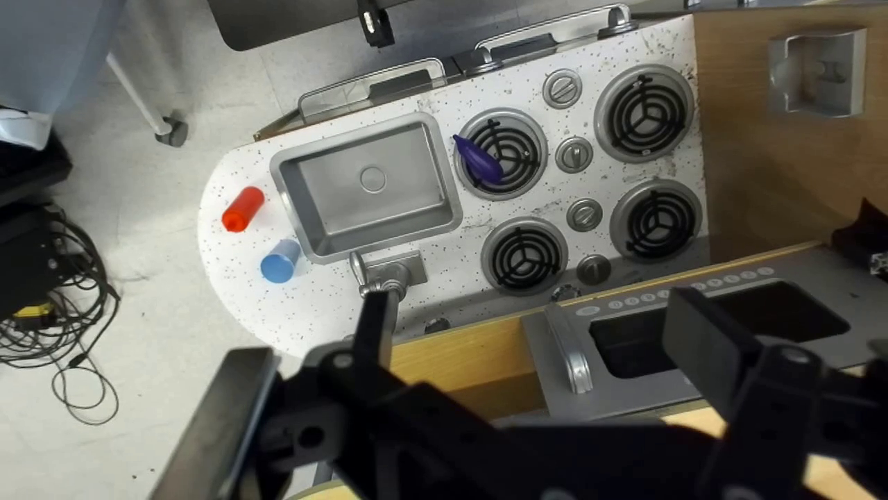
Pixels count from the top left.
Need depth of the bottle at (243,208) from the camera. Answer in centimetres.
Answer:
about 67.8 cm
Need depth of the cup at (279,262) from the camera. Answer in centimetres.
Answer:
about 70.6 cm
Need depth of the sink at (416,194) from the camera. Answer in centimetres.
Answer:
about 80.4 cm
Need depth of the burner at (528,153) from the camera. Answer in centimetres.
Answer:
about 73.3 cm
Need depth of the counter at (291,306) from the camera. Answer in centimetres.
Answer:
about 80.8 cm
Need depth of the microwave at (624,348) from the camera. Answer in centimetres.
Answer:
about 52.1 cm
